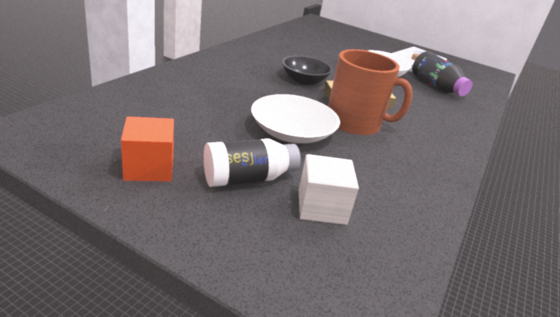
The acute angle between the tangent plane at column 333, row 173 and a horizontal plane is 0 degrees.
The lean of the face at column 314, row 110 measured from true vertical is 40 degrees.
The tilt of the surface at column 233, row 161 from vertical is 39 degrees.
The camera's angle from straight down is 58 degrees.
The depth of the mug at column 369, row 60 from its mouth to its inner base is 9 centimetres.
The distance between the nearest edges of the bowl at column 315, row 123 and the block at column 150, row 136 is 11 centimetres.
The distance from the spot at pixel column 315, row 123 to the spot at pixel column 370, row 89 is 9 centimetres.
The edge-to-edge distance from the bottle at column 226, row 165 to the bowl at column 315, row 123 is 3 centimetres.
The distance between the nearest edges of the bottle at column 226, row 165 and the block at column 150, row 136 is 3 centimetres.
